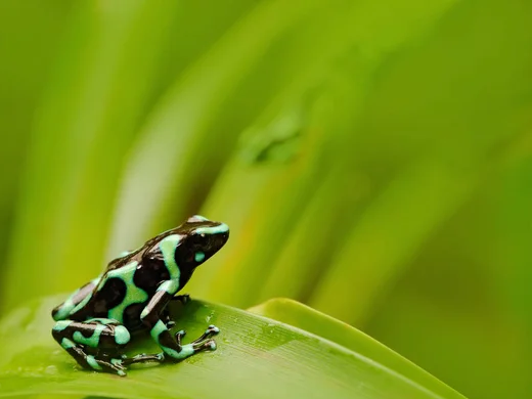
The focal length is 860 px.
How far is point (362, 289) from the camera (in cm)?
17.6
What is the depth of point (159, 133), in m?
0.185
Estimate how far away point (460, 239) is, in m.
0.196
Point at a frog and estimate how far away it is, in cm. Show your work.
Location: (139, 301)
Endpoints: (74, 358), (225, 225)
Apparent size = √((225 − 74)² + (358 − 225)²) = 201 px
Physical size ≈ 3.5 cm
Depth = focal length × physical size / apparent size = 860 × 3.5 / 201 = 15.0 cm
